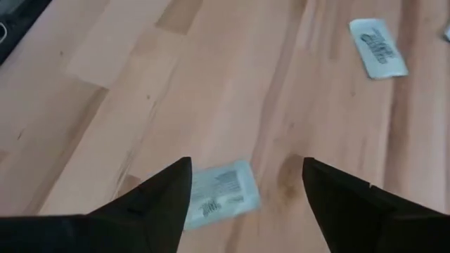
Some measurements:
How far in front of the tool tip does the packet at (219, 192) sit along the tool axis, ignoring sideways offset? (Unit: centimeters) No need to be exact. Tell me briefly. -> 3 centimeters in the pointing direction.
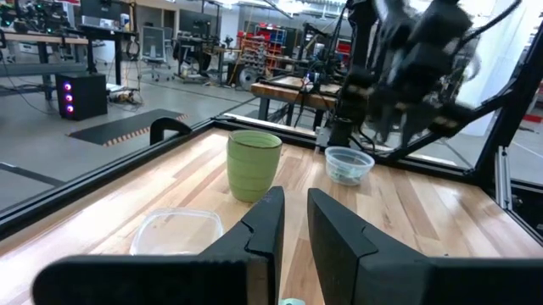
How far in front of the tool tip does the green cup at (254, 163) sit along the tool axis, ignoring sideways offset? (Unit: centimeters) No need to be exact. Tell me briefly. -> 32 centimeters in the pointing direction.
